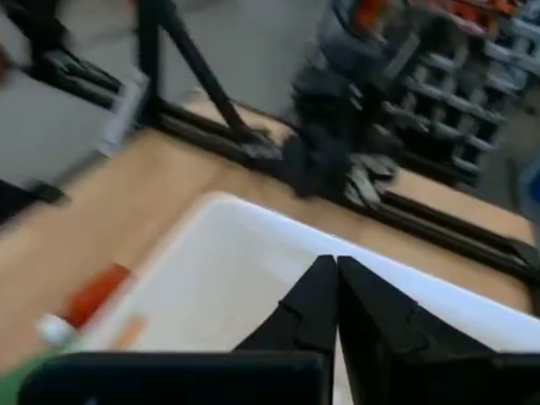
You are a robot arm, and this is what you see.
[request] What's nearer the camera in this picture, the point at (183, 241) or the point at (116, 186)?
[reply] point at (183, 241)
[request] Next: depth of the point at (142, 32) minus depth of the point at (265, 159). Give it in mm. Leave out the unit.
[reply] 146
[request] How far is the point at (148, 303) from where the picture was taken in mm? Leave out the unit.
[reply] 299
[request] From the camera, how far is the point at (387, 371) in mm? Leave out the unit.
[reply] 61
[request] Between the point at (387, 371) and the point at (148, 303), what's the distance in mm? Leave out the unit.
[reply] 266
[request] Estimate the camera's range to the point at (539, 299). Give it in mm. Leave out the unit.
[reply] 580
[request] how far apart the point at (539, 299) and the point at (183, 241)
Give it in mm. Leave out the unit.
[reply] 567
